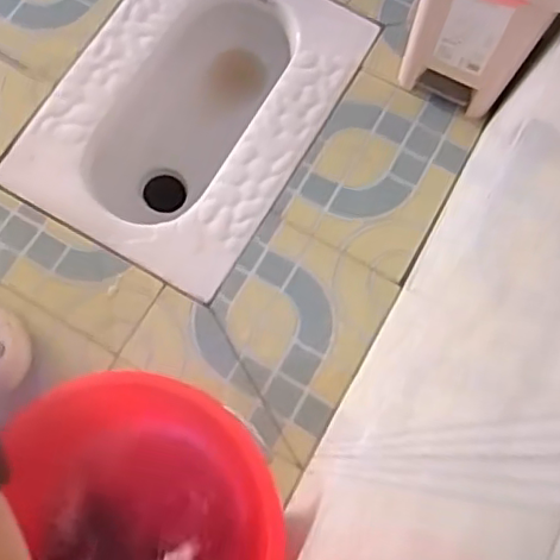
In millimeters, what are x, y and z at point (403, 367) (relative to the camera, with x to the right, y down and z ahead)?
(181, 128, 1071)

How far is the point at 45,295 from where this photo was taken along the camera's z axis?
3.601 feet

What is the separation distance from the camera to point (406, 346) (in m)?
1.082

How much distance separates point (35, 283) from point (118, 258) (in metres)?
0.135

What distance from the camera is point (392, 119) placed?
46.86 inches

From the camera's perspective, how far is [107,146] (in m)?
1.324

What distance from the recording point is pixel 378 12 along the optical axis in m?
1.308

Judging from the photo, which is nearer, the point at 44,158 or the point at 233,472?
the point at 233,472

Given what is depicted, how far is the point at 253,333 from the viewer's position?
3.540ft

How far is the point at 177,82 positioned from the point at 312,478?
73.5 cm

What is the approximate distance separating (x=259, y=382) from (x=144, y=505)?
253mm

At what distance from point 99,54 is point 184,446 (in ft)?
2.250

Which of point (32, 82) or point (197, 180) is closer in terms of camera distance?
point (32, 82)

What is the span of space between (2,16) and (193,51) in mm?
337

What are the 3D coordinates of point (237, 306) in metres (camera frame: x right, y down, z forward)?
(-0.065, 0.040, 1.091)

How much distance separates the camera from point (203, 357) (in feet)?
3.507

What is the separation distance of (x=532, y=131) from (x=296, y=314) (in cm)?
46.7

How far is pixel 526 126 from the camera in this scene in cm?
112.2

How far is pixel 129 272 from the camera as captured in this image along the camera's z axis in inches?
42.99

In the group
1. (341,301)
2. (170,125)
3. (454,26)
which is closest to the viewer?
(454,26)

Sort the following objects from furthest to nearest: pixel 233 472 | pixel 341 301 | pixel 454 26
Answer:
pixel 341 301 > pixel 454 26 > pixel 233 472

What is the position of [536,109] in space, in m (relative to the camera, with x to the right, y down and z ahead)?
(0.390, -0.259, 1.088)
